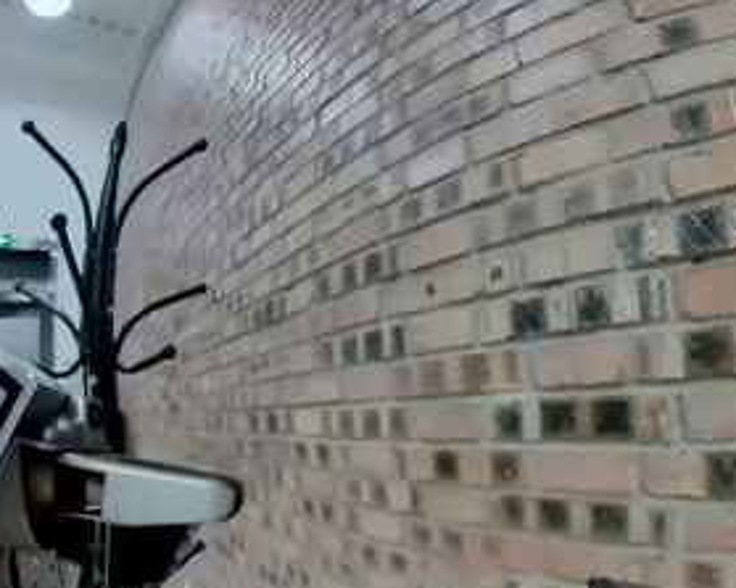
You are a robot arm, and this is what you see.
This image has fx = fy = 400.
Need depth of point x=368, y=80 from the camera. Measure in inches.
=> About 31 inches.
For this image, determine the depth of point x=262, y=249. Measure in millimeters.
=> Somewhere near 1035 millimeters.
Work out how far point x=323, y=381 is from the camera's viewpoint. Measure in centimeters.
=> Somewhere near 78 centimeters.
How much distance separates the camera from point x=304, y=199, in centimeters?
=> I'd say 90 centimeters.
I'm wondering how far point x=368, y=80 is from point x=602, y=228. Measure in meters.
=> approx 0.57 meters
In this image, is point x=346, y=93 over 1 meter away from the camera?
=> no
